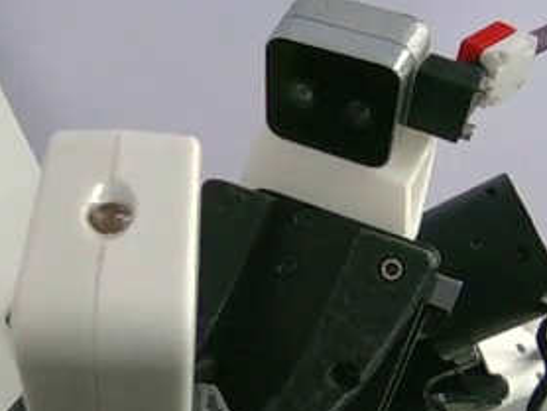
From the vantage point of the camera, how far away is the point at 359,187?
9.77 inches

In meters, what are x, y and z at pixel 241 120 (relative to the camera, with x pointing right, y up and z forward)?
(-0.035, 0.085, 0.808)

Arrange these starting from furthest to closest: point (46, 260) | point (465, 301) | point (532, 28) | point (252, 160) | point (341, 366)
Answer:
point (532, 28), point (465, 301), point (252, 160), point (341, 366), point (46, 260)

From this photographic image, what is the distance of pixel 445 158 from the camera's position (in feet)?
2.678

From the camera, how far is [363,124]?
9.36 inches

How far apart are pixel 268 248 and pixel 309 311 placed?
2.3 centimetres

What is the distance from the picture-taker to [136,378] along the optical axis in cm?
8.1

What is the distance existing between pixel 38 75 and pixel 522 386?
1.958ft

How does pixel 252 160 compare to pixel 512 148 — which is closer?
pixel 252 160

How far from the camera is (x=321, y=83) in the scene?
23.4cm

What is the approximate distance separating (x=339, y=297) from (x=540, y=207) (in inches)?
25.96

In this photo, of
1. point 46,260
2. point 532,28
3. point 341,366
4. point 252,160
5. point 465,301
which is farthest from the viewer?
point 532,28

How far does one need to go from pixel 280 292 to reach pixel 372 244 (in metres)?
0.031

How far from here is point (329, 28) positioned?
0.232m

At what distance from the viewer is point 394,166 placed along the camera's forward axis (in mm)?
247

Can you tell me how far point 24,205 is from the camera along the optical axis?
0.707m

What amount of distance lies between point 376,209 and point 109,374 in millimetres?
175

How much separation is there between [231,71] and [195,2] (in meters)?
0.076

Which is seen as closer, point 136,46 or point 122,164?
point 122,164

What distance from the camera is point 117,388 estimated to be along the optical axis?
0.082 m

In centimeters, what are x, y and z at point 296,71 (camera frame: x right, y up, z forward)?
(0.6, 3.8, 23.4)

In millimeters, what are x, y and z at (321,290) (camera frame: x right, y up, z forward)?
(14, -25, 233)

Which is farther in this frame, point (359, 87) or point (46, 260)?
point (359, 87)
